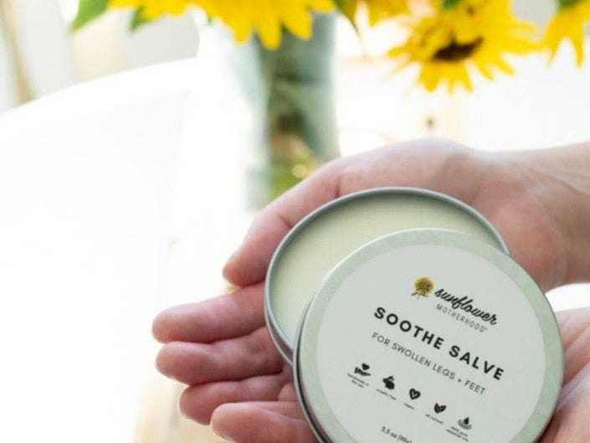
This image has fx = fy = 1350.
What distance is the surface at 426,399 from the camera at (centimetres)? Answer in JSON.
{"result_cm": 43.9}
What is the distance between the camera and the tin lid located at 429,363 (centimetres)? Answer in JSON.
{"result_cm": 44.3}
From the camera, how far is the glass vase (centimetres)? Answer in JSON.
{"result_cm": 60.1}
Which is nearest the camera out of the surface at 372,405 and the surface at 12,373? Answer in JSON.
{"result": "surface at 372,405"}
Report the depth value at the surface at 278,4. Use centimetres. Answer in JSON.
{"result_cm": 48.6}
Give me the direct distance from the surface at 12,373 to the tin lid located at 429,363. Use centimetres. Answer in JSON.
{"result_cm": 23.1}
